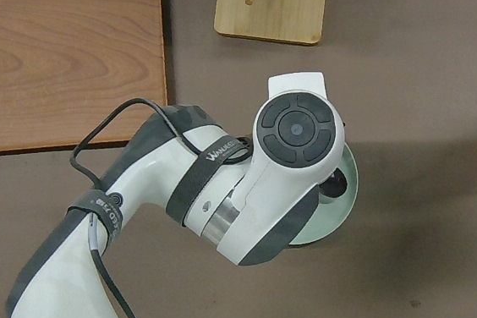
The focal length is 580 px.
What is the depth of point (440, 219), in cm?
84.5
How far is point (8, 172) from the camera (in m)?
0.84
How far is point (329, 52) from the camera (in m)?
0.88
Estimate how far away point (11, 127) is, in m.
0.85
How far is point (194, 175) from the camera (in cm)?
52.8
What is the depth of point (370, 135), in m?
0.86
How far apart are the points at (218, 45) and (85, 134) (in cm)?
23.6
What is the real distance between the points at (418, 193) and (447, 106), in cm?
13.7
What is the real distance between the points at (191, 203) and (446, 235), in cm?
44.2
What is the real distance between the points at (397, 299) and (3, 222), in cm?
58.3
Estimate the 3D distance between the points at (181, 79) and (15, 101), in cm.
24.3
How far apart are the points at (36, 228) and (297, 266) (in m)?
0.38
